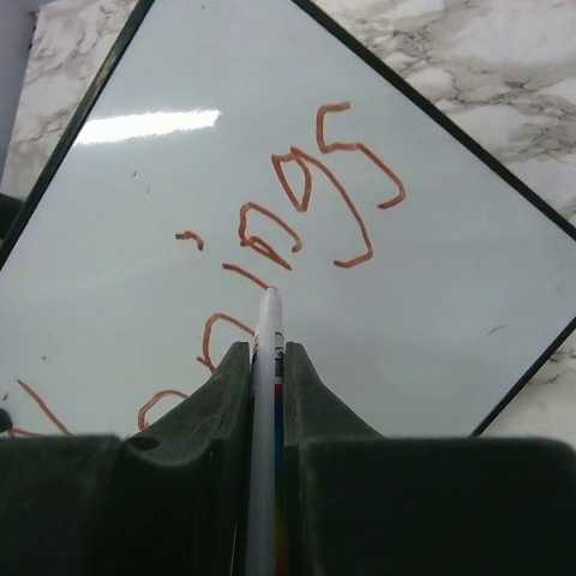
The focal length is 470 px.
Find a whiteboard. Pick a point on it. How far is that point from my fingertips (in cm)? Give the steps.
Where the fingertips would meet: at (272, 353), depth ~ 14.9 cm
Whiteboard: at (241, 153), depth ~ 24.3 cm
Forward = object depth - fingertip depth = 24.3 - 14.9 = 9.4 cm
Right of the fingertips ~ -2.0 cm
Down from the fingertips ~ -9.1 cm
Distance = sqrt(forward**2 + right**2 + down**2) = sqrt(9.4**2 + (-2.0)**2 + (-9.1)**2) = 13.2 cm
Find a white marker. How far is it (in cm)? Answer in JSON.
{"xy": [259, 546], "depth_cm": 8.5}
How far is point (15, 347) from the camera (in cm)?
26.1
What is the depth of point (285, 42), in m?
0.229
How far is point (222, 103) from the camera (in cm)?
23.5
